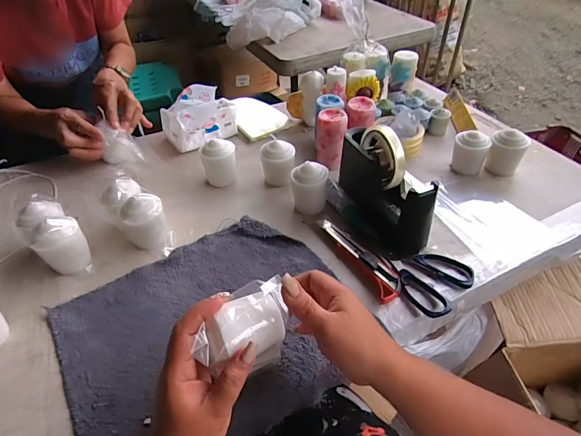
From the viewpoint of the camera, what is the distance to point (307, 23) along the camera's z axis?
1273mm

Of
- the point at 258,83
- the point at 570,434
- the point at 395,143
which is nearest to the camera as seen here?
the point at 570,434

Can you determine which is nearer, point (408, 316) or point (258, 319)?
point (258, 319)

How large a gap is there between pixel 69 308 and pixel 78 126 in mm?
334

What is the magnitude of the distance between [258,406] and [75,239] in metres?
0.31

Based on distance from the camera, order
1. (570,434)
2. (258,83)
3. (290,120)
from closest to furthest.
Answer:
(570,434) → (290,120) → (258,83)

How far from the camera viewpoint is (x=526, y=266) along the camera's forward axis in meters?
0.51

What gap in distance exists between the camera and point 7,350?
1.425 feet

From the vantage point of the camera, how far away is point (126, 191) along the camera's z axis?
0.53 meters

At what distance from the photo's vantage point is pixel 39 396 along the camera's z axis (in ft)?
1.29

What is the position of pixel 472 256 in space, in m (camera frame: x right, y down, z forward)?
(0.250, 0.052, 0.511)

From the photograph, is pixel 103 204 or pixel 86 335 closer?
pixel 86 335

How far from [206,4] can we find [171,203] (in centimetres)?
119.5

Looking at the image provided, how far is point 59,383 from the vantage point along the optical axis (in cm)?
40.3

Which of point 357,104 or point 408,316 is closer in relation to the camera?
point 408,316

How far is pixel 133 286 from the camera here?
1.610 feet

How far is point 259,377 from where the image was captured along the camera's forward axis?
1.301ft

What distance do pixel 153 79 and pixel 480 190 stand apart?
1473mm

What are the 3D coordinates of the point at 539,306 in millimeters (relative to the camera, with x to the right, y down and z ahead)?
(375, 134, 561)

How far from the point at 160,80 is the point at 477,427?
5.631 feet

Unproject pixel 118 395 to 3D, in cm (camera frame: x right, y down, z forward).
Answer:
(-17.4, 17.9, 38.7)

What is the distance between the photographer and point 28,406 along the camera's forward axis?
38.7 cm

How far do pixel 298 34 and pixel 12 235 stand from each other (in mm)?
1014
